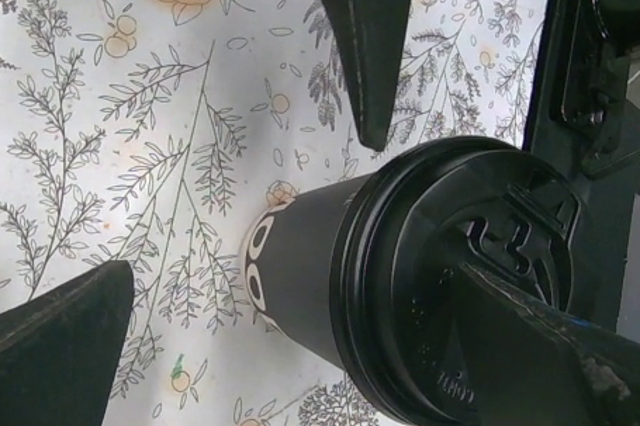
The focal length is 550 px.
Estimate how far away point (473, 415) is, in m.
0.150
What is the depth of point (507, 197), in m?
0.157
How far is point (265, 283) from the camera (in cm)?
20.9
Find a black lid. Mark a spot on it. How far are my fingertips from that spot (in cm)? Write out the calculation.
Where the fingertips would meet: pixel (291, 277), depth ≈ 14.9 cm
Black lid: pixel (463, 198), depth ≈ 14.8 cm
Forward = object depth − fingertip depth = 14.8 − 14.9 = -0.1 cm
Right of the fingertips ≈ 4.6 cm
Down from the fingertips ≈ -2.1 cm
Straight-line distance = √(forward² + right² + down²) = √((-0.1)² + 4.6² + (-2.1)²) = 5.1 cm
